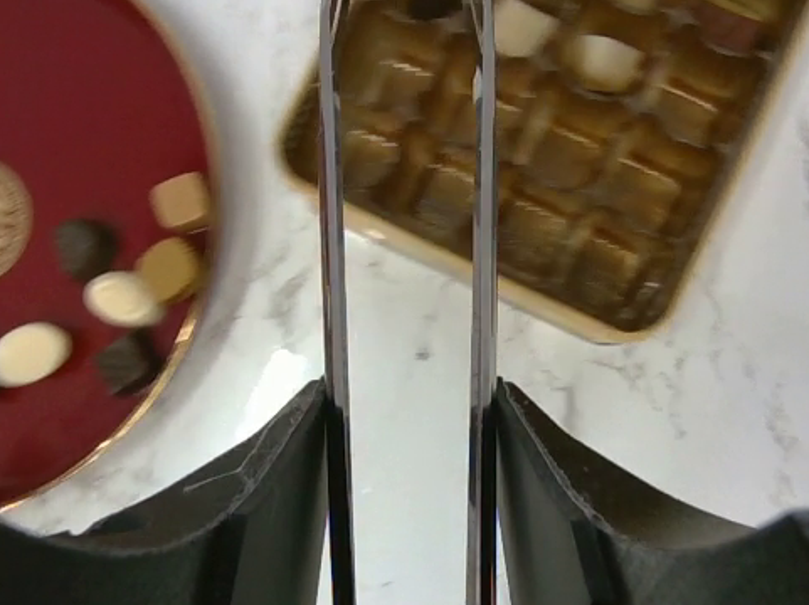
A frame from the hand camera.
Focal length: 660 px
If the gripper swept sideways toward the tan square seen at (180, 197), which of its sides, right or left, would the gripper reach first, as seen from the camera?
right
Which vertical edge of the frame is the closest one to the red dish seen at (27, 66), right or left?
left
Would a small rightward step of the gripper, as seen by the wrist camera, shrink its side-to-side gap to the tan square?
no
